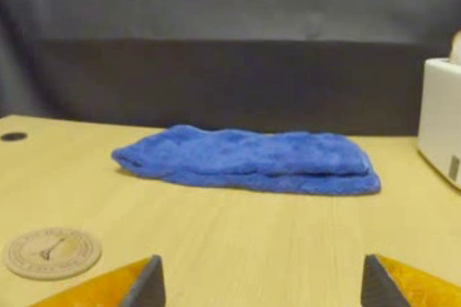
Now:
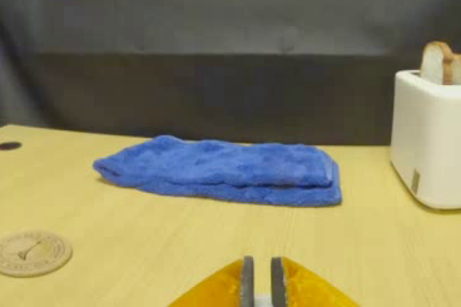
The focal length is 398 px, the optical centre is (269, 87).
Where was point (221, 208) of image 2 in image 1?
[256, 199]
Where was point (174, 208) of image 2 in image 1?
[206, 200]
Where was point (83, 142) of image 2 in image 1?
[93, 132]
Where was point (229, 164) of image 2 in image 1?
[258, 153]
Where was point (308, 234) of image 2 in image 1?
[354, 223]
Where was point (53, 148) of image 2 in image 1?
[62, 139]
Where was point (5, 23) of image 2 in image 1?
[9, 9]
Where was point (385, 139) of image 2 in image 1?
[411, 129]
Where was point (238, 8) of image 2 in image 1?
out of view
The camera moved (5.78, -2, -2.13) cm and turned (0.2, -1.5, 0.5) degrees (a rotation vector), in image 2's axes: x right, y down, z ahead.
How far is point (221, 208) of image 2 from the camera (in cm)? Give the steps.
Same point in image 1: (256, 199)
Lens distortion: too large to triangulate
Depth by eye ~ 47.6 cm
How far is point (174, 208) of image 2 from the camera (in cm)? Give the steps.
Same point in image 1: (206, 200)
Lens distortion: too large to triangulate
Depth by eye ~ 46.8 cm
